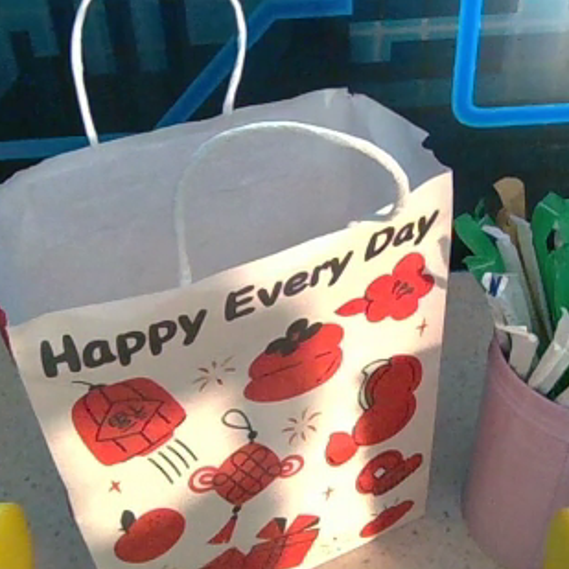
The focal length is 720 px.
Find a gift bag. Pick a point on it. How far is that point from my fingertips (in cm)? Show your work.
Where the fingertips would meet: pixel (283, 545), depth ~ 9.3 cm
Gift bag: pixel (214, 291), depth ~ 28.5 cm
Forward = object depth - fingertip depth = 28.5 - 9.3 = 19.2 cm
Right of the fingertips ~ -2.5 cm
Down from the fingertips ~ -3.1 cm
Straight-line distance = sqrt(forward**2 + right**2 + down**2) = sqrt(19.2**2 + (-2.5)**2 + (-3.1)**2) = 19.6 cm
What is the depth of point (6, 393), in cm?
60.1
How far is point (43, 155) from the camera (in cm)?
63.9
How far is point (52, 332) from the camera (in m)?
0.27
